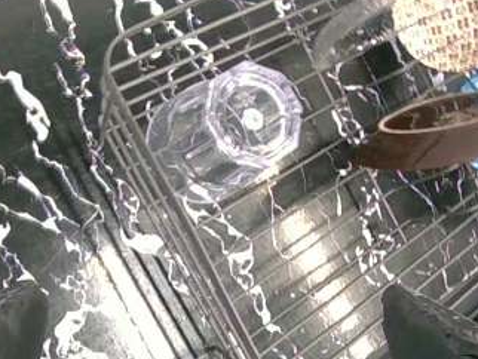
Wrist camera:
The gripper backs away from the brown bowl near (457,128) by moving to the left.
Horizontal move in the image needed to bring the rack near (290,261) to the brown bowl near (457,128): right.
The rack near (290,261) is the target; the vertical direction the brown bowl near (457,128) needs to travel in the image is down.
